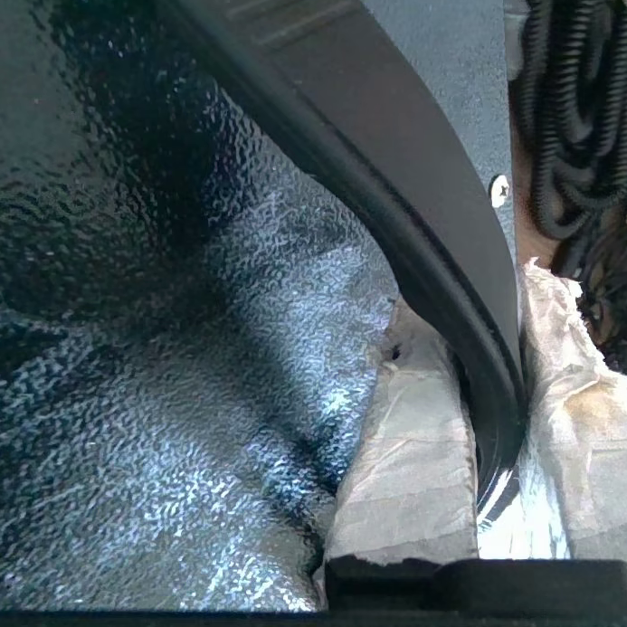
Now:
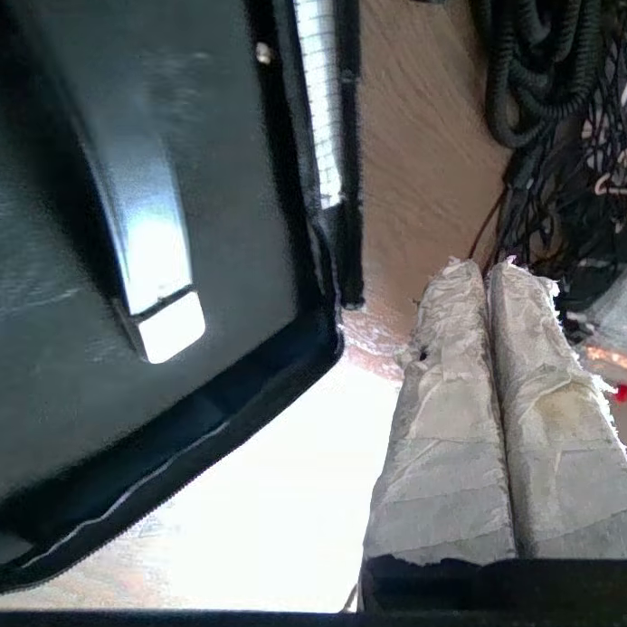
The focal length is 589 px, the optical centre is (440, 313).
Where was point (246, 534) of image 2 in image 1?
out of view
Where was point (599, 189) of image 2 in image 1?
out of view
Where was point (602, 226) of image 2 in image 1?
out of view
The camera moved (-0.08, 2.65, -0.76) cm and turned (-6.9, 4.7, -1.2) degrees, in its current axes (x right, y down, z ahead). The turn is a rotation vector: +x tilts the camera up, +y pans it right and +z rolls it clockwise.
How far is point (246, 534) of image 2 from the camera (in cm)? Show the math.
Match in image 1: out of view, so can't triangulate
Depth ≈ 59.3 cm
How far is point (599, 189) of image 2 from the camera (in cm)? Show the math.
Match in image 1: out of view, so can't triangulate
Depth ≈ 81.6 cm
